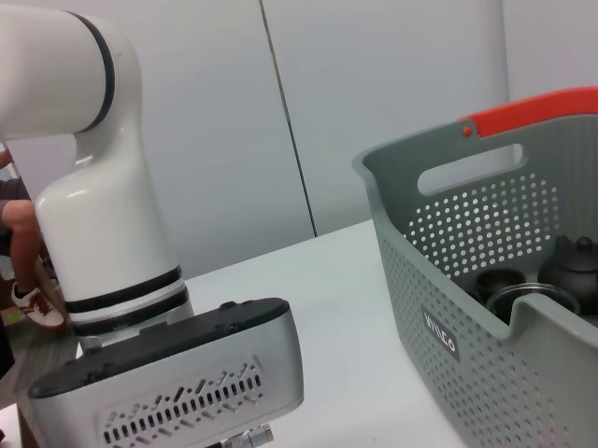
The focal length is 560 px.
> Between the storage bin at pixel (439, 307) and the surface at (220, 92), which is nearer the lens? Format: JSON
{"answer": "storage bin at pixel (439, 307)"}
> What's the depth to the surface at (192, 189)? (in centimetres) Format: JSON
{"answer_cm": 85.3}
> in the picture how much farther away the surface at (306, 61) is than the surface at (78, 121)
(in centimetres) Format: JSON
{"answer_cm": 51.6}
